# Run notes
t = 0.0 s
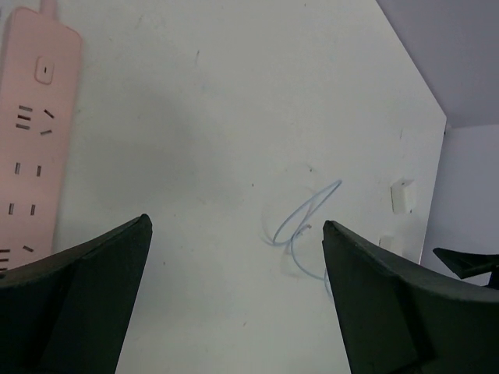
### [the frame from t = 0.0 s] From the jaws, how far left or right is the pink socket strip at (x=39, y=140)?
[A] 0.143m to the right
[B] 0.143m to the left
[B] 0.143m to the left

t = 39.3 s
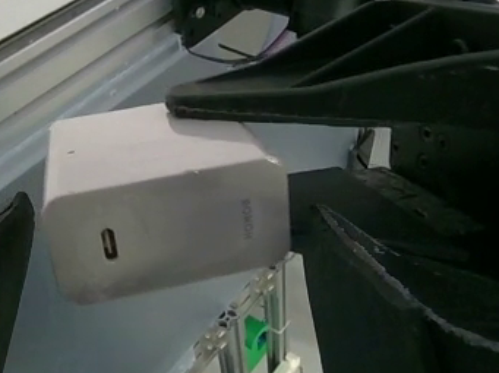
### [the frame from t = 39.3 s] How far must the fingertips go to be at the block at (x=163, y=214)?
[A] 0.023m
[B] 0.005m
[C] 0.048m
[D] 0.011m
[A] 0.023m

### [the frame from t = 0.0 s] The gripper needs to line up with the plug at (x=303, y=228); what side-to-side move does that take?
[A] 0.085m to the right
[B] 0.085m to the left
[A] 0.085m to the right

